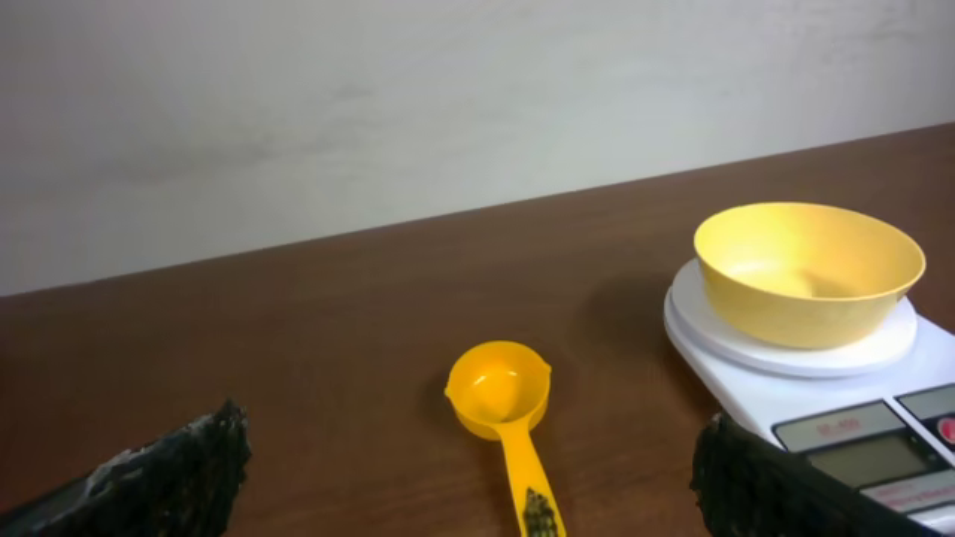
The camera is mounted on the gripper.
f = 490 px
Can you tell how far the pale yellow bowl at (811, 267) is from the camera? Give it in millimetres. Tell me briefly.
341 mm or so.
how far sideways is the yellow scoop at (499, 381) from the tool tip
Give it in millimetres. Tell me briefly.
I'd say 14 mm right.
does the gripper need to shift right to line up with the pale yellow bowl
Yes
Does aligning the hand with the white scale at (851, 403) involve moving right?
Yes
Work out how far the white scale is from the camera's viewpoint. Give it in millimetres. Tell me briefly.
266 mm.
